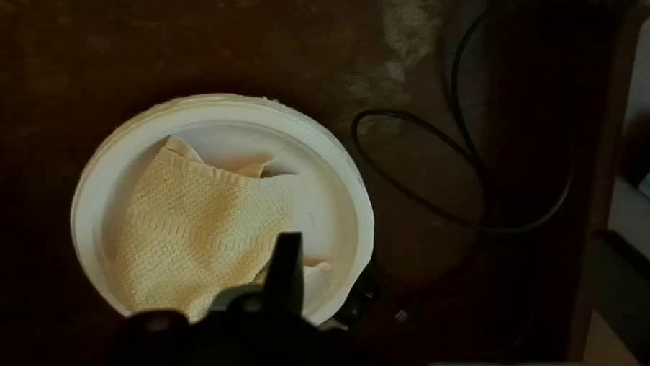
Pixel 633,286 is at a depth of 0.129 meters.
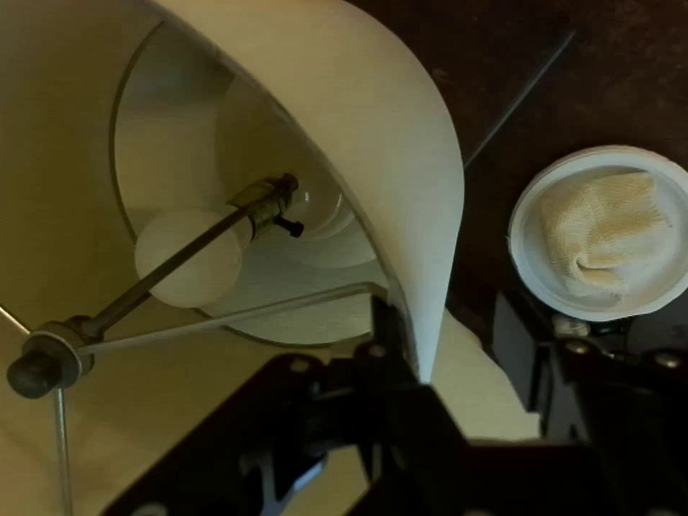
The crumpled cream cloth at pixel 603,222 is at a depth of 0.704 meters.
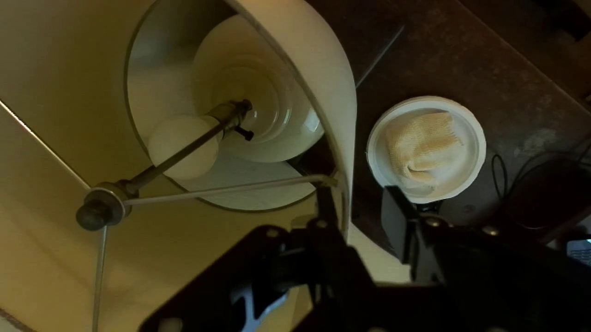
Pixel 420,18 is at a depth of 0.695 meters.
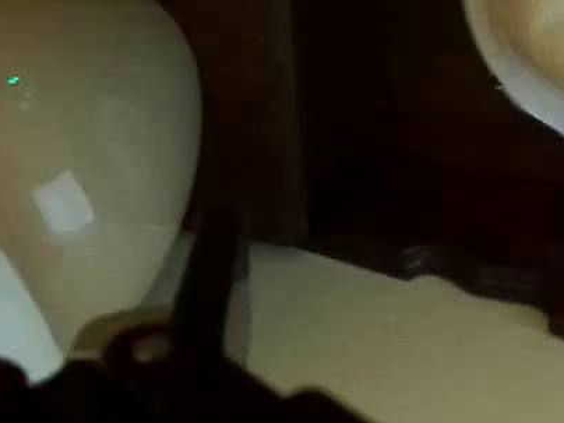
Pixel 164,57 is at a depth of 0.611 meters.
